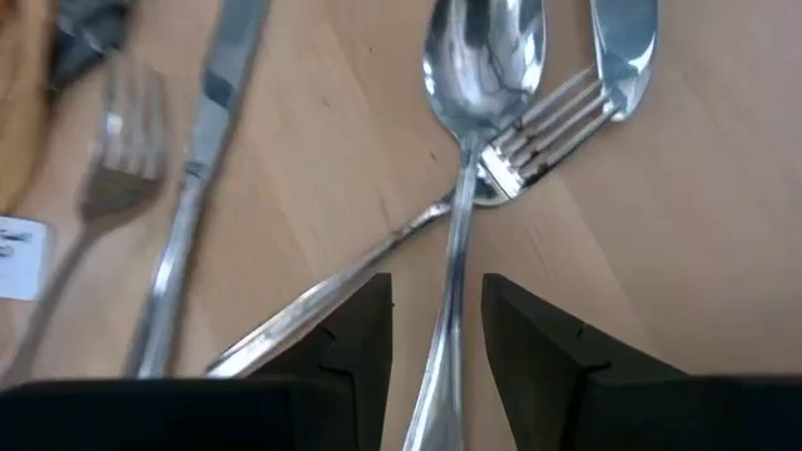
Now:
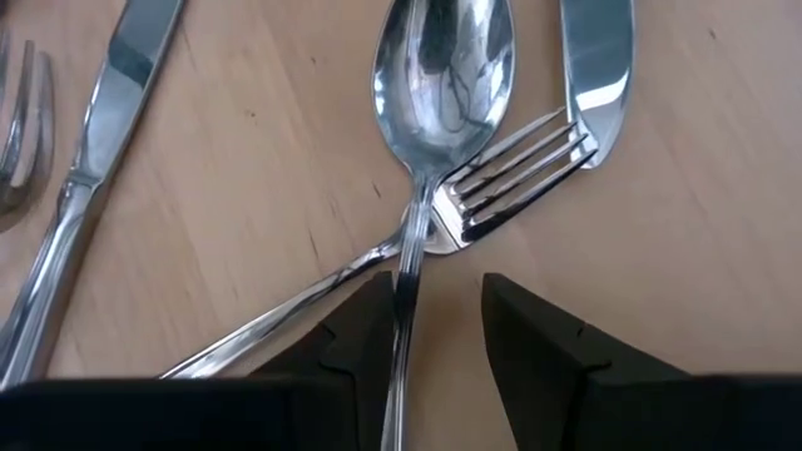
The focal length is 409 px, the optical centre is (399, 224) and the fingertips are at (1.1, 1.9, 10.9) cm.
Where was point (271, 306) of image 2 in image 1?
[346, 264]
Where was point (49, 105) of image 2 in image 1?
[166, 115]
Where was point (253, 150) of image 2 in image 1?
[328, 135]
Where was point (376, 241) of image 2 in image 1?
[433, 200]
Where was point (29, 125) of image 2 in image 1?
[152, 133]
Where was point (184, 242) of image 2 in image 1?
[279, 214]
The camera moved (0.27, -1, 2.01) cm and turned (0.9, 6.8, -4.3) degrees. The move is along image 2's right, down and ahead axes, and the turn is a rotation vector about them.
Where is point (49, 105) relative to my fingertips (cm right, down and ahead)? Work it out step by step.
Same point in image 1: (166, 115)
Lens distortion: small
Corrected for the turn = (166, 115) rotated by (-0.9, -6.8, 4.3) degrees = (108, 93)
Parallax in x = 108 - 49 = 59 px
Pixels from centre = 108 - 399 = -291 px
Depth = (focal length * move right - pixels from centre * move ahead) / parallax = (409 * 0.27 - (-291) * 2.01) / 59 = (110.43 - (-584.91)) / 59 = 695.34 / 59 = 11.8 cm
Right of the camera: about -10.3 cm
Down from the camera: about -3.5 cm
Offset = (right, down, depth) - fingertips = (-10.3, -3.5, 11.8) - (1.1, 1.9, 10.9) = (-11.4, -5.4, 0.9) cm
Between the fingers? no
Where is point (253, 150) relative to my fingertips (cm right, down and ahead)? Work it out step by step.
Same point in image 1: (328, 135)
Lens distortion: small
Corrected for the turn = (328, 135) rotated by (-0.9, -6.8, 4.3) degrees = (284, 132)
Parallax in x = 284 - 253 = 31 px
Pixels from centre = 284 - 399 = -115 px
Depth = (focal length * move right - pixels from centre * move ahead) / parallax = (409 * 0.27 - (-115) * 2.01) / 31 = (110.43 - (-231.15)) / 31 = 341.58 / 31 = 11.0 cm
Right of the camera = (x - centre x) * depth / focal length = (253 - 399) * 11.0 / 409 = -3.9 cm
Down from the camera = (y - centre y) * depth / focal length = (150 - 224) * 11.0 / 409 = -2.0 cm
Offset = (right, down, depth) - fingertips = (-3.9, -2.0, 11.0) - (1.1, 1.9, 10.9) = (-5.0, -3.9, 0.1) cm
Between the fingers? no
